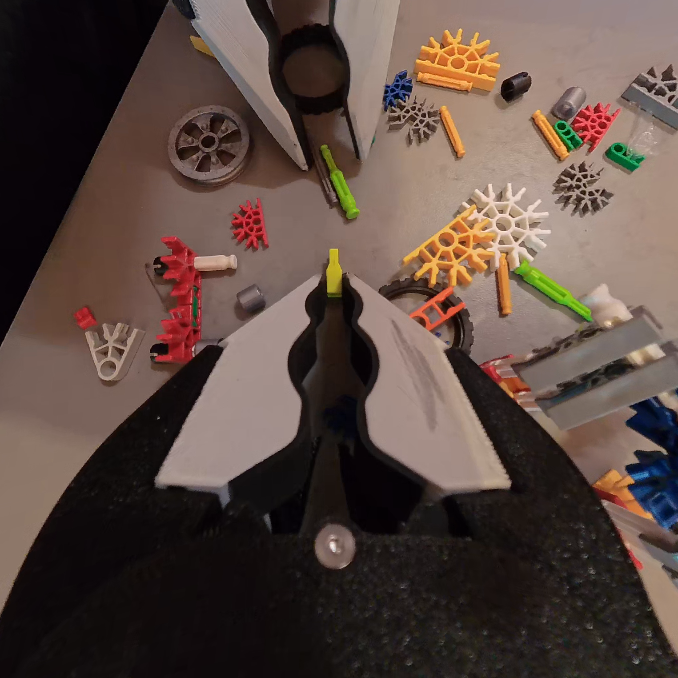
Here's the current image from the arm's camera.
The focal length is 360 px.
- true distance the spot at [335, 291] to the spot at [211, 507]: 4 inches
- measured depth of the short yellow-green rod at [333, 272]: 6 inches
- camera range to the spot at [665, 161]: 6 inches
- the spot at [150, 68] depth: 7 inches
